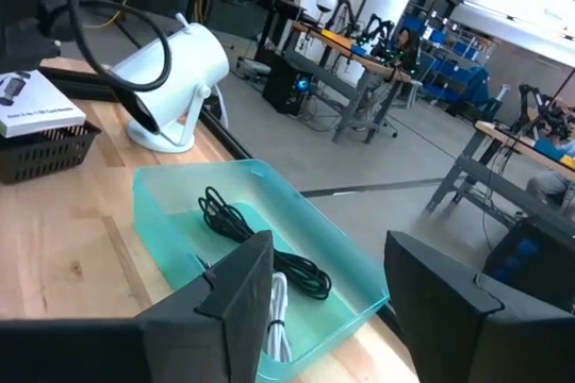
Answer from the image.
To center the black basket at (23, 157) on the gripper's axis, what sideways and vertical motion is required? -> It's 29.3 cm left and 3.7 cm down in the gripper's frame.
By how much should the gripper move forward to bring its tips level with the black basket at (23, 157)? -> Around 24.0 cm to go.
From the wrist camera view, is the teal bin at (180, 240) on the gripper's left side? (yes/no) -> yes
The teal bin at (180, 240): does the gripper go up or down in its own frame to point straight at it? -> In the end effector's frame, pointing straight at the teal bin at (180, 240) requires the gripper to move down.
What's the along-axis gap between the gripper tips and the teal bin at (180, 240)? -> Roughly 17.7 cm ahead of the tips.
